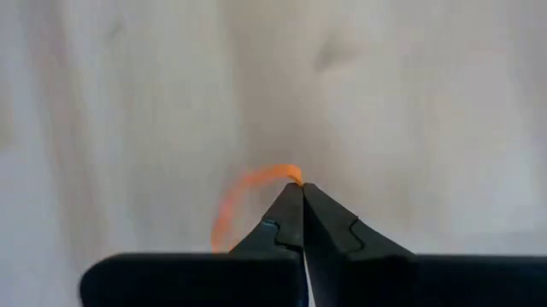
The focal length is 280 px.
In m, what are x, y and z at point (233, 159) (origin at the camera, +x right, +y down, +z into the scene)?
(-0.022, 0.003, 0.157)

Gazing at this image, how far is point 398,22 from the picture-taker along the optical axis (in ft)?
0.478

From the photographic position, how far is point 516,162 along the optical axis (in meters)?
0.138

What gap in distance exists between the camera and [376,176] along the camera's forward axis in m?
0.147

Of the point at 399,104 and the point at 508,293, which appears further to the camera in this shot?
the point at 399,104

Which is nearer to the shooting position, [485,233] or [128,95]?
[485,233]

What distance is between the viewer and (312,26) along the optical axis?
152mm

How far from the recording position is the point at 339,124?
14.9cm

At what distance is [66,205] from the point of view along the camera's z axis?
0.558ft

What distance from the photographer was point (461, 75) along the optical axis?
142mm

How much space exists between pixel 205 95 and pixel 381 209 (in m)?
0.115

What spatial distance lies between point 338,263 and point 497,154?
127mm

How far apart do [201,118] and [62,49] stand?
0.100 meters

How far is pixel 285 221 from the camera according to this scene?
0.241ft

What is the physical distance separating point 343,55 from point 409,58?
0.112 feet

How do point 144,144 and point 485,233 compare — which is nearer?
point 485,233

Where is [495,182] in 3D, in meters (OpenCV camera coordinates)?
(0.111, 0.015, 0.139)

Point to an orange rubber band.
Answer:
(238, 194)
